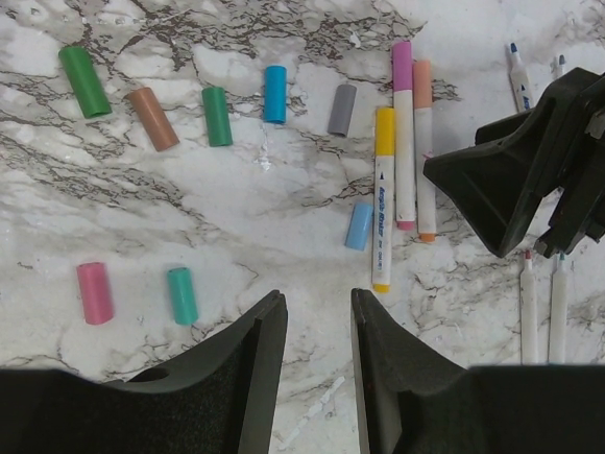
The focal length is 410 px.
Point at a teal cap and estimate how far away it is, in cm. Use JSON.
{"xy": [182, 295], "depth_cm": 22.5}
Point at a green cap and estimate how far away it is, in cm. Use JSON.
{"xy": [82, 81], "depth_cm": 18.9}
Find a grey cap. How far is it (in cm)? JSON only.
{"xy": [341, 109], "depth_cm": 25.1}
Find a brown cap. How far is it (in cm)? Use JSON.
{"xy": [153, 118], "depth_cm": 20.4}
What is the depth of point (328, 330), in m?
0.277
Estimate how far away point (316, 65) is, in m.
0.247
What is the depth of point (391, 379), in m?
0.068
